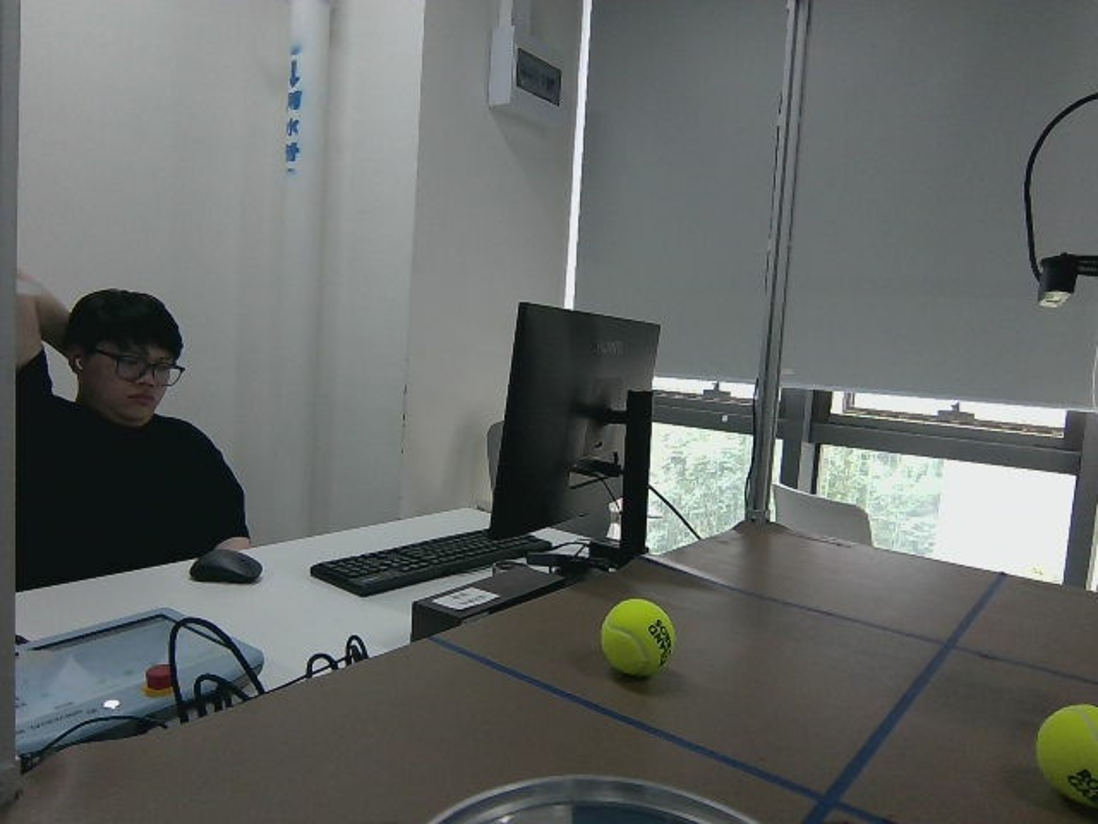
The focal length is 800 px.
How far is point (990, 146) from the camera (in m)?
2.31
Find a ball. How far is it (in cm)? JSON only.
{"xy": [639, 630], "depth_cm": 71.4}
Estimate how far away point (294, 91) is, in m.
2.47
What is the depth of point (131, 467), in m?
1.52
